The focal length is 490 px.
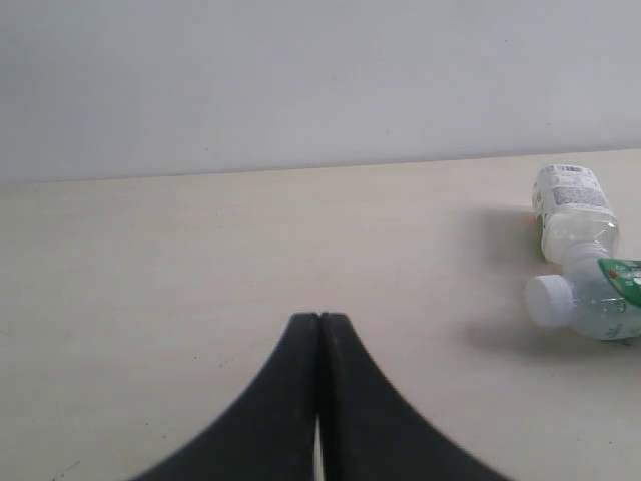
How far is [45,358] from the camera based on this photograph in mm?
389

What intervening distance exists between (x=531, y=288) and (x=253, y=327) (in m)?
0.238

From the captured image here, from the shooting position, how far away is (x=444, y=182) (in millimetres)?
659

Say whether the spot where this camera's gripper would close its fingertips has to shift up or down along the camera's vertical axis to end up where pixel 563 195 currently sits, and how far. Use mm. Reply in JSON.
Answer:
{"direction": "up", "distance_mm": 54}

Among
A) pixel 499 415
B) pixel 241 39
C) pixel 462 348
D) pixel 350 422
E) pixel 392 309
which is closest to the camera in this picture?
pixel 350 422

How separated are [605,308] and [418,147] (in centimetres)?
39.9

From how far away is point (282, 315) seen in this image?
43.0cm

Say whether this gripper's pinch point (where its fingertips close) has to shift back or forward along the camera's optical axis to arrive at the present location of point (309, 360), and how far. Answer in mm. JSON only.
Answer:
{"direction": "back", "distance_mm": 27}

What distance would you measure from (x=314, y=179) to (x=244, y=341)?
31.1cm

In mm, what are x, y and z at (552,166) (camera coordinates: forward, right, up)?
(560, 263, 58)

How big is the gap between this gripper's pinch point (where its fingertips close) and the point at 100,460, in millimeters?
267

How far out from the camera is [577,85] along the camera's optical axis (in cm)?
71.7

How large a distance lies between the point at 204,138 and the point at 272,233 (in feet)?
0.664

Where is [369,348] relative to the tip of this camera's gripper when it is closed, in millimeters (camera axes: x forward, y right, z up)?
(275, 38, -72)

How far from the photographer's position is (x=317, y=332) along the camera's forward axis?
4.07 inches

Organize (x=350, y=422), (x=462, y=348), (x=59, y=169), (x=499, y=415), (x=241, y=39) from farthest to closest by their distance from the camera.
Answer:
(x=59, y=169), (x=241, y=39), (x=462, y=348), (x=499, y=415), (x=350, y=422)

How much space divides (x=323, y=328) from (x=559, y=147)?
0.768 metres

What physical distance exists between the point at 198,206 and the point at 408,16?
35.6 centimetres

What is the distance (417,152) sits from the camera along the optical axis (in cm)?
73.1

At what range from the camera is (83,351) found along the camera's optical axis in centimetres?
39.5

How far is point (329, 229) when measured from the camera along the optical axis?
0.554m

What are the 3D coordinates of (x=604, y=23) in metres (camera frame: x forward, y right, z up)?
(0.675, 0.387, 0.264)

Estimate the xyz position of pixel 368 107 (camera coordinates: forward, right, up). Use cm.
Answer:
(68.2, 6.8, 15.3)

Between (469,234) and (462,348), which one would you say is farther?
(469,234)

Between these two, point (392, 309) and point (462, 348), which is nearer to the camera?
point (462, 348)

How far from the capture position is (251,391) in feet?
0.266

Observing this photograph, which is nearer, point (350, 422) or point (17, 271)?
point (350, 422)
